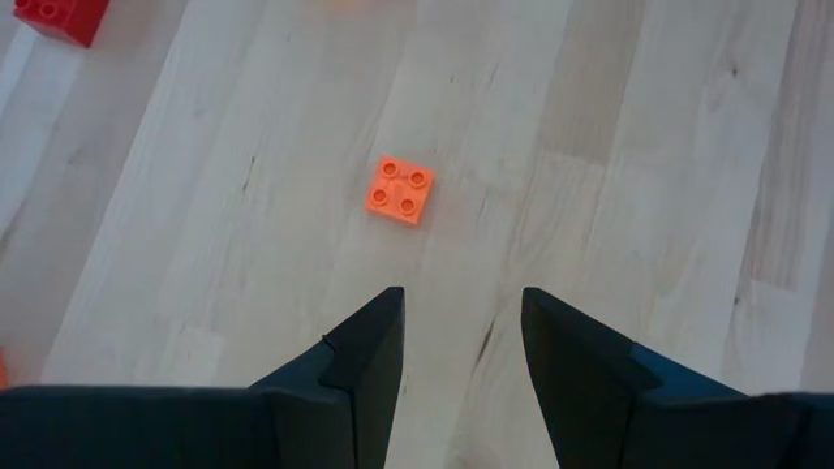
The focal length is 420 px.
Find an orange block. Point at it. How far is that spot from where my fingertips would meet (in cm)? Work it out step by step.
Where the fingertips would meet: pixel (459, 312), depth ≈ 11.0 cm
Orange block: pixel (400, 186), depth ≈ 23.5 cm
Forward = object depth − fingertip depth = 23.5 − 11.0 = 12.5 cm
Right of the fingertips ≈ -2.1 cm
Down from the fingertips ≈ -4.8 cm
Distance = √(forward² + right² + down²) = √(12.5² + (-2.1)² + (-4.8)²) = 13.6 cm
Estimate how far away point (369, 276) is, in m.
0.25
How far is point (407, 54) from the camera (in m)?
0.26
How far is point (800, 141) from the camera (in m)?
0.26
